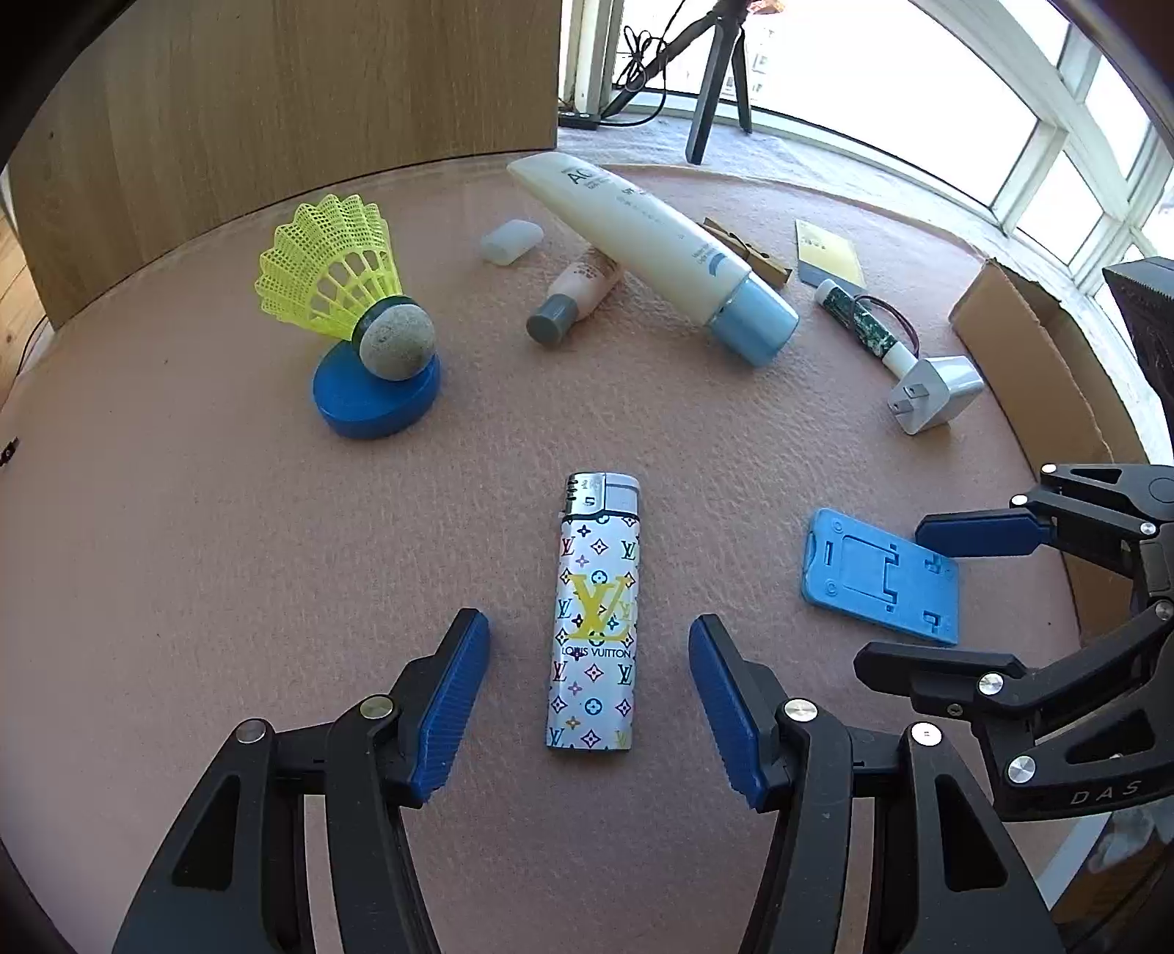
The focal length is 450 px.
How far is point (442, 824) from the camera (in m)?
0.10
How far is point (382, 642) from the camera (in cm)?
12.0
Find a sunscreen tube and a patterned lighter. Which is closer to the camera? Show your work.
Sunscreen tube: pixel (666, 249), depth ≈ 15.6 cm
Patterned lighter: pixel (593, 650), depth ≈ 11.6 cm
Comparison: 11.6 < 15.6
Closer: patterned lighter
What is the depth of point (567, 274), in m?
0.17
